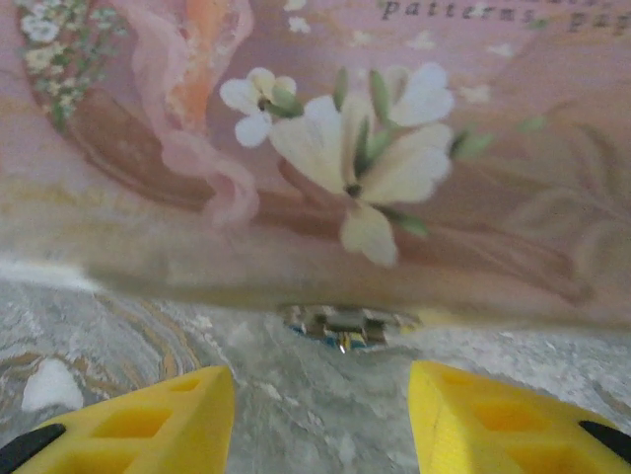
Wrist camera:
<question>How far does the camera sit from the padlock located at (345, 328)? Measure in centimetres. Answer in a sentence.</question>
<answer>Its depth is about 6.3cm.</answer>
<question>Of the surface at (546, 342) and the surface at (209, 392), which lies nearer to the camera? Answer in a sentence.</question>
<answer>The closer one is the surface at (209, 392).</answer>
<question>How far apart are the padlock located at (345, 328) and the surface at (41, 49) in real space, point to point? Measure in centimetres. Tell me briefly.</question>
<answer>Roughly 6.6cm.</answer>
<question>what is distance of the surface at (599, 401) to the camera
Measure in centimetres. Tell me briefly.</question>
<answer>Looks like 13.0cm.</answer>
<question>Please report the distance between the lens and the surface at (52, 295). Measure in centimetres. Tell me briefly.</question>
<answer>Estimated at 13.9cm.</answer>
<question>Let me know the depth of the surface at (126, 57). Measure in centimetres. Answer in a sentence.</question>
<answer>It's roughly 6.1cm from the lens.</answer>
